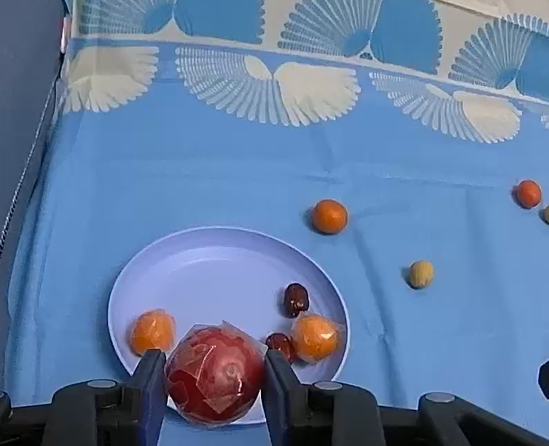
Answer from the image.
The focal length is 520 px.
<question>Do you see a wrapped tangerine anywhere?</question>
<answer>Yes.</answer>
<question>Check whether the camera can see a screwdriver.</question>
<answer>No.</answer>
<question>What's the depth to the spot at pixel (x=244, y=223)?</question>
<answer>0.538 meters.</answer>
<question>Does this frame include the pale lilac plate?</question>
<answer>Yes.</answer>
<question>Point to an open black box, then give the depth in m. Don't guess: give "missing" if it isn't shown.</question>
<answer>missing</answer>
